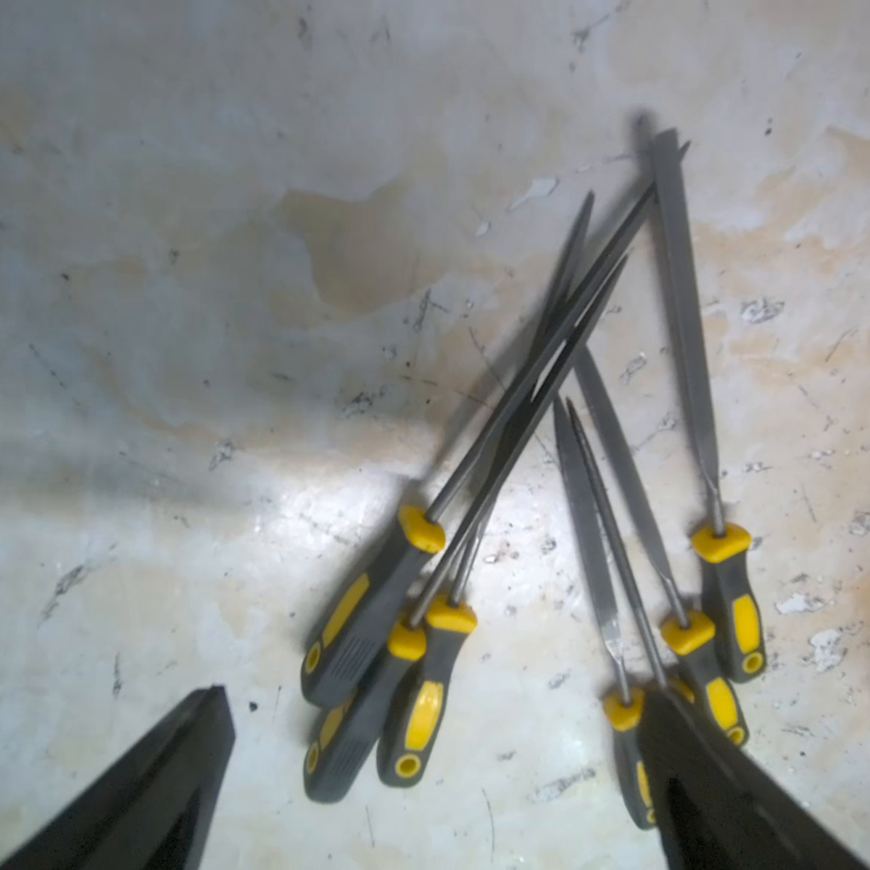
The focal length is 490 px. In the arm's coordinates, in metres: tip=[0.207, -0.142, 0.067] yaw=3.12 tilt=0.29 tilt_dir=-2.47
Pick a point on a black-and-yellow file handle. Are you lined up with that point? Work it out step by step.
Black-and-yellow file handle: pixel (352, 632)
Spot straight below the gripper: (412, 582)
Gap right in the picture ≈ -0.018 m
Gap up in the picture ≈ -0.012 m
Picture right, in the arm's axes = (cos(yaw), sin(yaw)) = (cos(3.12), sin(3.12)) = (-1.000, 0.022)
Picture up, in the arm's axes = (-sin(yaw), cos(yaw)) = (-0.022, -1.000)
Move = gap right × picture right + gap up × picture up = -0.018 × (-1.000, 0.022) + (-0.012) × (-0.022, -1.000) = (0.018, 0.012) m
Goal = tip + move = (0.207, -0.142) + (0.018, 0.012) = (0.225, -0.130) m
Distance to move = √(0.018² + 0.012²) = 0.022 m
Lined up (within 0.02 m)? 0.022 ≥ 0.02, so no
